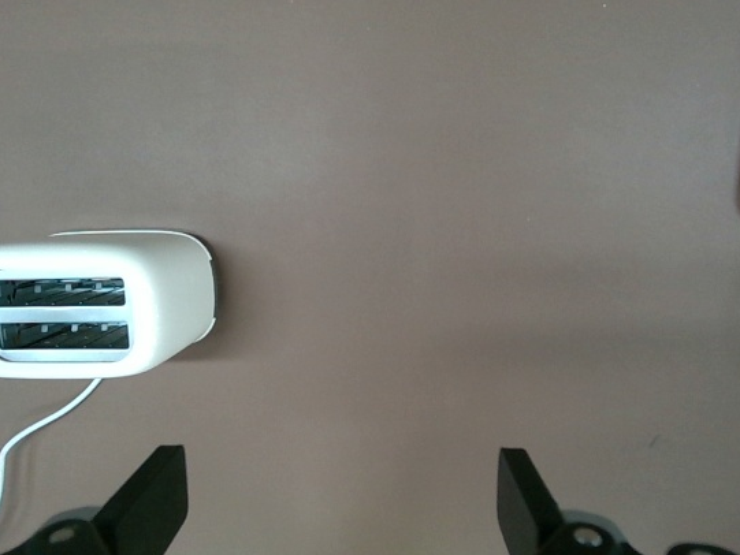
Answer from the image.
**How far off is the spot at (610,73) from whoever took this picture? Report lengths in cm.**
Maybe 58.4 cm.

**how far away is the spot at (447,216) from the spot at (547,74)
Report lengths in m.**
They're about 0.192 m apart.

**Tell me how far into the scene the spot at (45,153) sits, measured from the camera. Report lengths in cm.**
Around 63.0 cm.

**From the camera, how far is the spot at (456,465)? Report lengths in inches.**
It's roughly 26.0 in from the lens.

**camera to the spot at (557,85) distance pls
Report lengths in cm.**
Roughly 58.9 cm from the viewpoint.

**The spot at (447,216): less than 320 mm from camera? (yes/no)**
no

